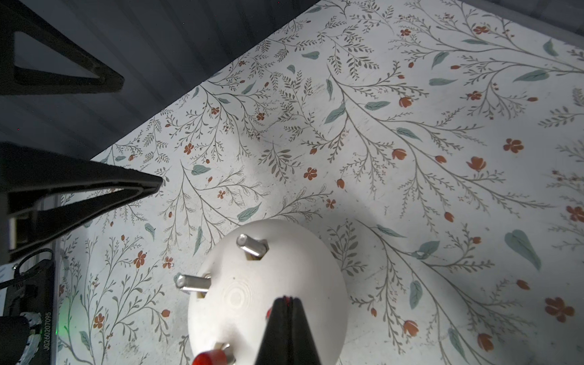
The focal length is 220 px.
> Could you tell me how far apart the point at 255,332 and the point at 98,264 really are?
That's roughly 31.6 cm.
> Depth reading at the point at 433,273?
Around 20.6 cm.
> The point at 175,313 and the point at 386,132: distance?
About 31.7 cm apart.
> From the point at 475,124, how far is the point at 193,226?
Roughly 35.6 cm in a straight line.
